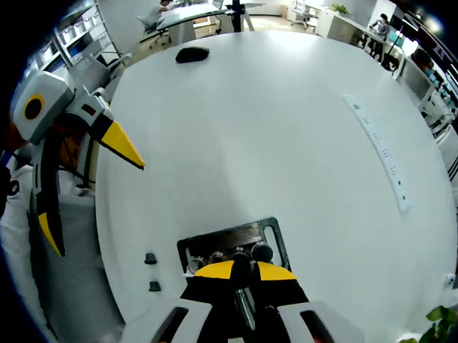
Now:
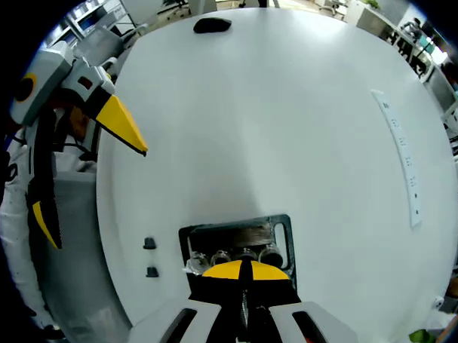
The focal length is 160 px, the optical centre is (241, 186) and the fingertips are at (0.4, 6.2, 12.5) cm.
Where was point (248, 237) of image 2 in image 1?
[240, 237]
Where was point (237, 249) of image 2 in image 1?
[230, 249]
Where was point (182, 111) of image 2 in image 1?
[170, 134]
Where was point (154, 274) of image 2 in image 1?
[157, 288]
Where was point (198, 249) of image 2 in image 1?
[196, 254]
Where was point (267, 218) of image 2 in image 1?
[256, 222]
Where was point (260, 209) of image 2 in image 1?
[249, 215]
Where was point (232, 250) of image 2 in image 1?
[226, 251]
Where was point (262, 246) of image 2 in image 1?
[253, 243]
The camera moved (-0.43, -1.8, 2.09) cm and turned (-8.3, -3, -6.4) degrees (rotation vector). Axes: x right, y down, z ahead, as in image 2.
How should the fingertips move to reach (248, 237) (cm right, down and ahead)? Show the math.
In image 1: (240, 237)
Lens distortion: small
With the camera's turn undone = (240, 237) rotated by (8.3, 3, 6.4) degrees = (244, 213)
Shift in y = 213 − 237 = -24 px
Pixels from centre = 213 − 186 = 27 px
Depth = (focal length × move down − pixels from centre × move ahead) ÷ shift = (160 × (-1.8) − 27 × 2.09) ÷ (-24) = (-288 − 56.43) ÷ (-24) = -344.43 ÷ (-24) = 14.4 cm
Right of the camera ≈ 0.7 cm
Down from the camera ≈ 4.8 cm
Offset = (right, down, depth) − fingertips = (0.7, 4.8, 14.4) − (0.4, 6.2, 12.5) = (0.3, -1.4, 1.9) cm
Between the fingers? no
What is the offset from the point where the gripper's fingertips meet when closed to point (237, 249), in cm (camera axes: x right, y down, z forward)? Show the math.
In image 1: (230, 249)
Lens distortion: small
With the camera's turn undone = (230, 249) rotated by (8.3, 3, 6.4) degrees = (233, 222)
Shift in y = 222 − 249 = -27 px
Pixels from centre = 222 − 186 = 36 px
Depth = (focal length × move down − pixels from centre × move ahead) ÷ shift = (160 × (-1.8) − 36 × 2.09) ÷ (-27) = (-288 − 75.24) ÷ (-27) = -363.24 ÷ (-27) = 13.5 cm
Right of the camera ≈ -0.4 cm
Down from the camera ≈ 5.6 cm
Offset = (right, down, depth) − fingertips = (-0.4, 5.6, 13.5) − (0.4, 6.2, 12.5) = (-0.8, -0.6, 1.0) cm
Between the fingers? maybe
